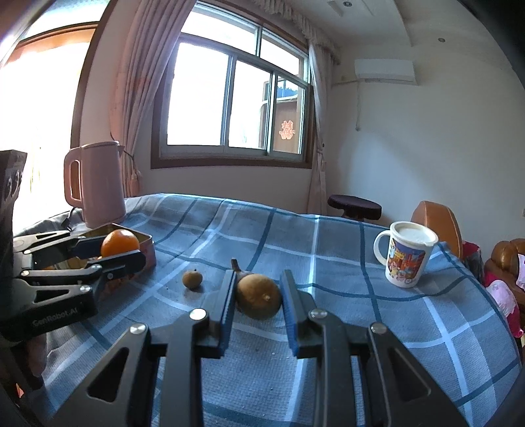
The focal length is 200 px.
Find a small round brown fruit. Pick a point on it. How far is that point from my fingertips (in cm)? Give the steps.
Where the fingertips would meet: at (258, 280), depth ≈ 12.9 cm
Small round brown fruit: at (192, 279), depth ≈ 25.6 cm
Ahead = object depth − fingertip depth = 25.6 − 12.9 = 12.7 cm
Right of the fingertips ≈ -8.8 cm
Down from the fingertips ≈ 3.7 cm
Total distance = √(ahead² + right² + down²) = √(12.7² + (-8.8)² + 3.7²) = 15.9 cm
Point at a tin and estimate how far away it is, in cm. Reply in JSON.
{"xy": [144, 236], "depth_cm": 30.5}
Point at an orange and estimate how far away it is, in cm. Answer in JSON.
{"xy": [120, 243], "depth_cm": 13.8}
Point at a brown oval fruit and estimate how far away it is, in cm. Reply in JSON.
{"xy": [259, 297], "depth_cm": 9.9}
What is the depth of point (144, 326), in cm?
6.2
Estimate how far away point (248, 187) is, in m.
1.76
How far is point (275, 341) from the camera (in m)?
0.18
